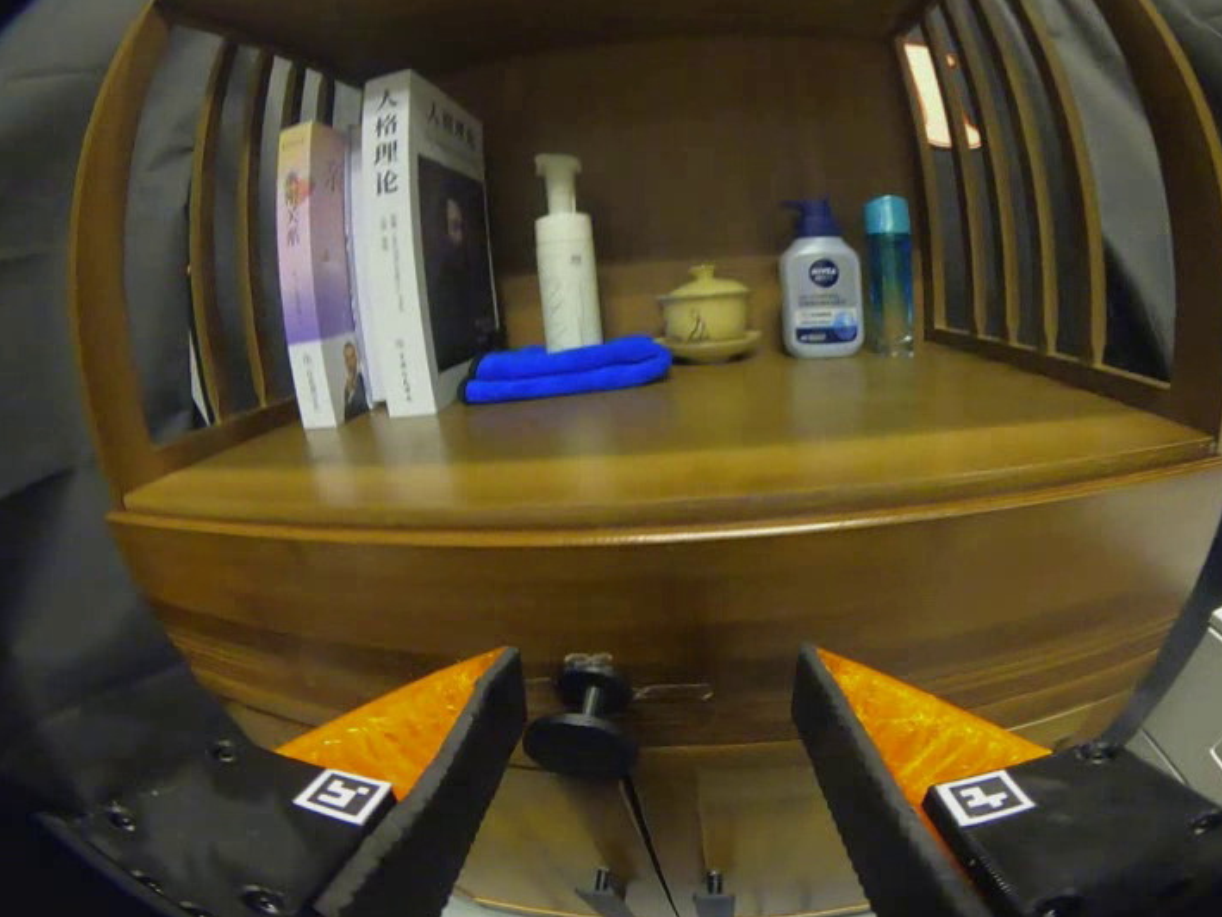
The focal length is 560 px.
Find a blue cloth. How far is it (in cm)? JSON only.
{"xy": [617, 364], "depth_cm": 35.5}
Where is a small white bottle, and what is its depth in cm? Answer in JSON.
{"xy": [564, 226], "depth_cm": 37.6}
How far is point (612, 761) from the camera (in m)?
0.14
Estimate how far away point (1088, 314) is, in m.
0.25
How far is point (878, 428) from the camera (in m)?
0.23
